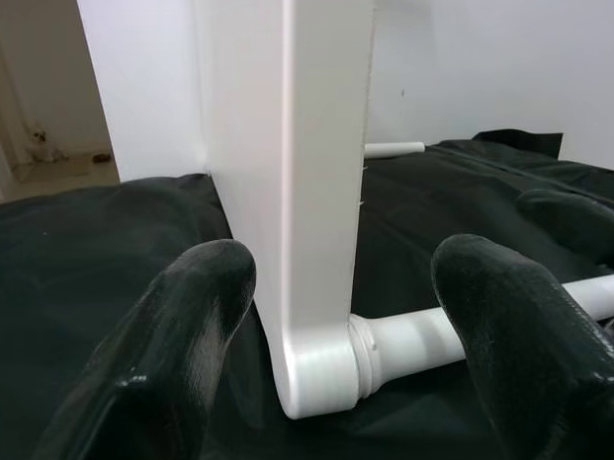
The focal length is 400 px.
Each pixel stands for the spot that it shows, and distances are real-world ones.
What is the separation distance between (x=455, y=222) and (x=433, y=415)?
272mm

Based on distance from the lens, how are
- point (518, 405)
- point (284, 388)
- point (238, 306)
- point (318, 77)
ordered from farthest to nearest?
point (284, 388)
point (318, 77)
point (238, 306)
point (518, 405)

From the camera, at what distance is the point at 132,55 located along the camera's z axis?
0.580 meters

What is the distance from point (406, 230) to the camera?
43.5 cm

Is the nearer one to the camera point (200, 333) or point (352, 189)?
point (200, 333)

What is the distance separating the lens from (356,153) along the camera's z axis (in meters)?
0.181

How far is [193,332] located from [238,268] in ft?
0.089

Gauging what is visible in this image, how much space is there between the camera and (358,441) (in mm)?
204

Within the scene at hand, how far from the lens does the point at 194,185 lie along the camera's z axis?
0.578 meters

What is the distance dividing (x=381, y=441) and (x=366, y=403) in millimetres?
25

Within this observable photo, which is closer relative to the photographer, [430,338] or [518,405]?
[518,405]

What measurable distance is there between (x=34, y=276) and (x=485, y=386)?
392mm

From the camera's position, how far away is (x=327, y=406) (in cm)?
21.0

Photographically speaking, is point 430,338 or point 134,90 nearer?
point 430,338

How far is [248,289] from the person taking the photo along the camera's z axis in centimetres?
9.6

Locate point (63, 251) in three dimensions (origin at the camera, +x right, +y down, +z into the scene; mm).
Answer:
(-241, 21, 399)

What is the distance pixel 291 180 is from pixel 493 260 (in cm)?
11.5

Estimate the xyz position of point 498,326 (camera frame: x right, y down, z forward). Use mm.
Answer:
(34, 17, 72)

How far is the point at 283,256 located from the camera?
0.645 feet

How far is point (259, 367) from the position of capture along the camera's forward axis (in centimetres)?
24.8

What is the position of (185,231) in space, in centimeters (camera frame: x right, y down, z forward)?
(-13.0, 0.2, 43.4)

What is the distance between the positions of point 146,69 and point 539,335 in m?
0.648

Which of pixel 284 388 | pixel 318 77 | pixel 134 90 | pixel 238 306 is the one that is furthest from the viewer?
pixel 134 90
